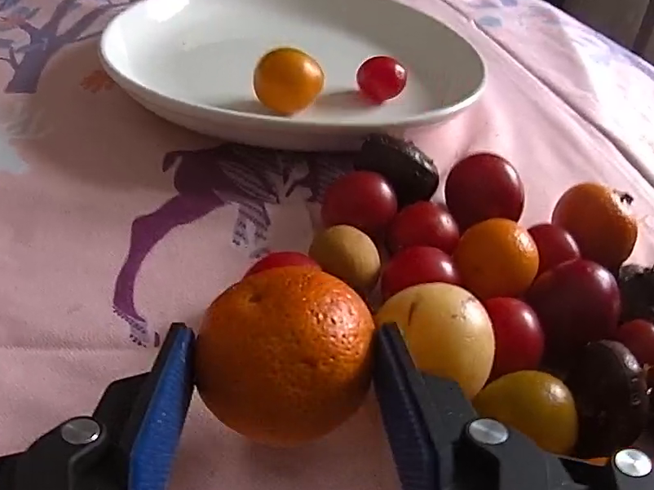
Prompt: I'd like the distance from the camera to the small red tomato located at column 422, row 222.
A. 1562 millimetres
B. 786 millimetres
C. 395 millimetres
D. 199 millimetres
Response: D.

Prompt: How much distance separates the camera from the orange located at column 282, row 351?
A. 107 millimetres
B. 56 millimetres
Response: A.

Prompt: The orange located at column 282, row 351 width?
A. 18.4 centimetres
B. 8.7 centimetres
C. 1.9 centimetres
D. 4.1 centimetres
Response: D.

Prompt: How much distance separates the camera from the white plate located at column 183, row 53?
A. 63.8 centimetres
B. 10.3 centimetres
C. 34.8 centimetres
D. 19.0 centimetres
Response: C.

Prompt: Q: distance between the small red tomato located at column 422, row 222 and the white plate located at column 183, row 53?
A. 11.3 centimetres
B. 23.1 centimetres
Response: B.

